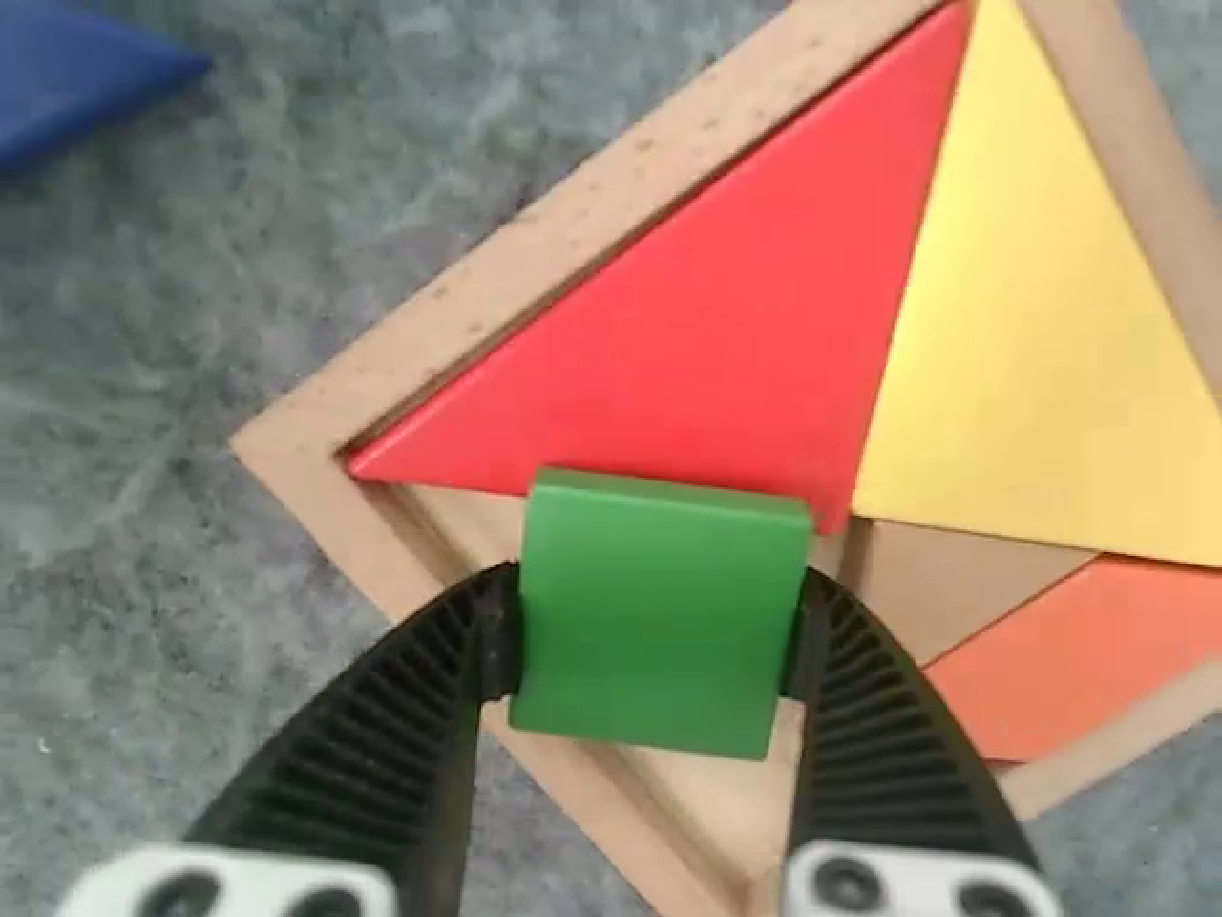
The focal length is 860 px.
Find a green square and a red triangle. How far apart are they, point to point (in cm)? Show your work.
Green square: pixel (659, 587), depth ≈ 11.4 cm
Red triangle: pixel (718, 358), depth ≈ 12.6 cm
Difference in the image plane ≈ 3.3 cm
Depth difference = 12.6 - 11.4 = 1.2 cm
Distance = √(difference in the image plane² + depth difference²) = √(3.3² + 1.2²) = 3.5 cm
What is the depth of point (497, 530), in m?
0.14
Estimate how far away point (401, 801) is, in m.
0.09
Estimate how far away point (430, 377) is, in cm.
12.6
